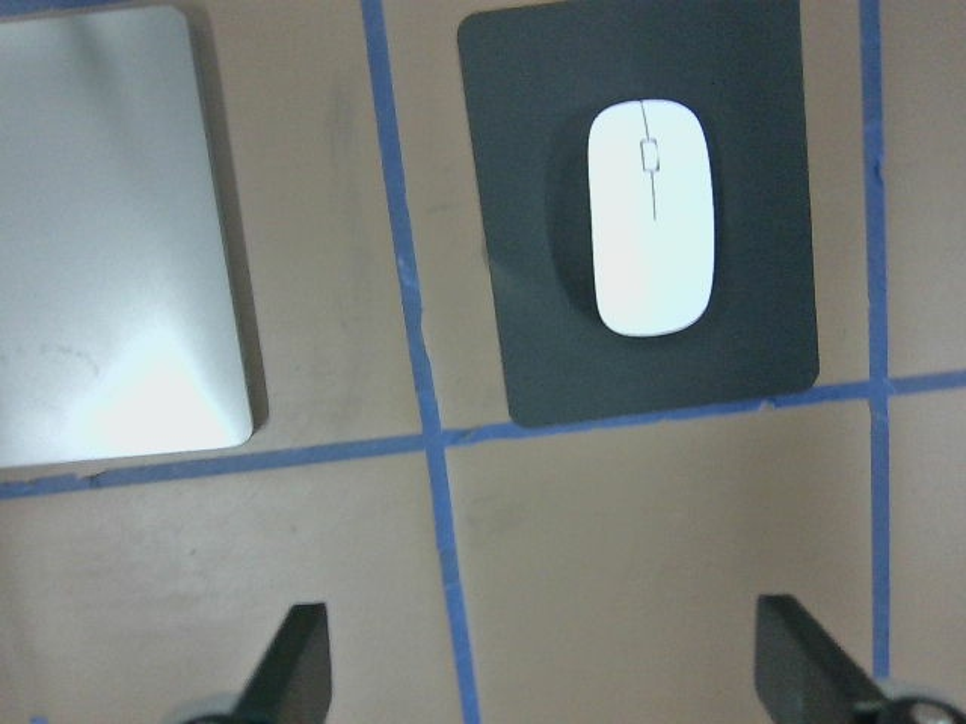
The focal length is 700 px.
the mouse seen at (649, 165) distance from fingertips: 0.232 meters
